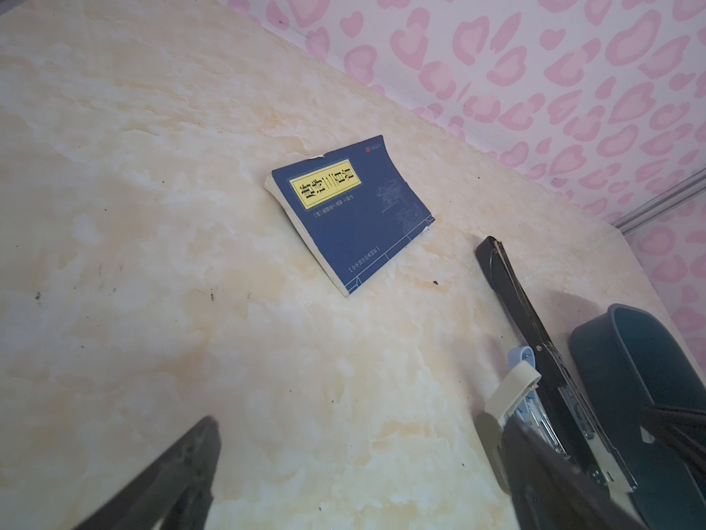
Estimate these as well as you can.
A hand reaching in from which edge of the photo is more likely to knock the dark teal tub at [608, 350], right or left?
right

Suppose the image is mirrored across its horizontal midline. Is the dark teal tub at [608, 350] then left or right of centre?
right

